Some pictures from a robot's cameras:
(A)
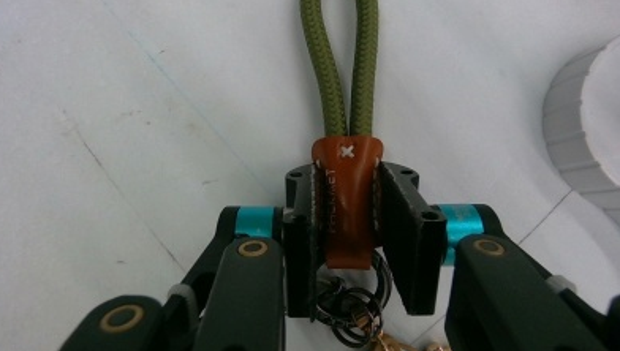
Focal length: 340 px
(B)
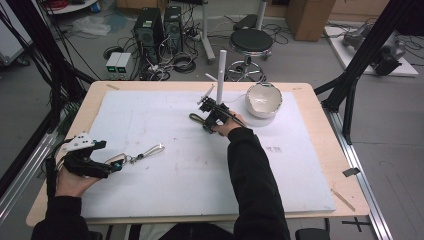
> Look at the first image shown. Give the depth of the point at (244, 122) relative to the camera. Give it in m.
about 0.114m
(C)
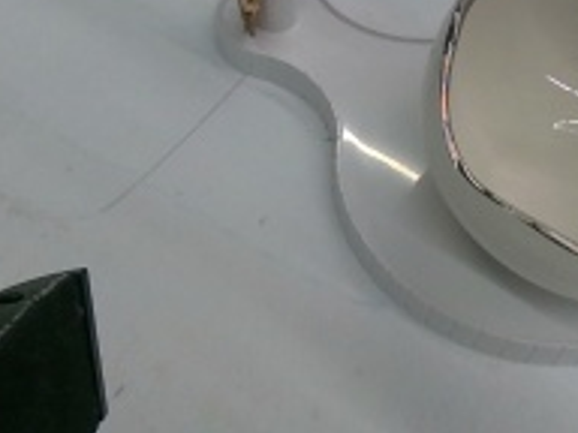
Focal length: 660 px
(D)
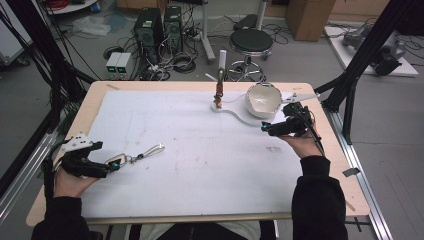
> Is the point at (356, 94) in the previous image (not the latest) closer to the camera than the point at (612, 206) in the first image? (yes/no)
no
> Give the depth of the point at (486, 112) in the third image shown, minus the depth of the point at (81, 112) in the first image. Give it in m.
0.130m
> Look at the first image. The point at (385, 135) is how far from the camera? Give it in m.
about 0.115m
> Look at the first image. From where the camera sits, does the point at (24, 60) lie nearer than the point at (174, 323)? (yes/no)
no
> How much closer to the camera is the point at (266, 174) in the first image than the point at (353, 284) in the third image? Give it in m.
0.142m
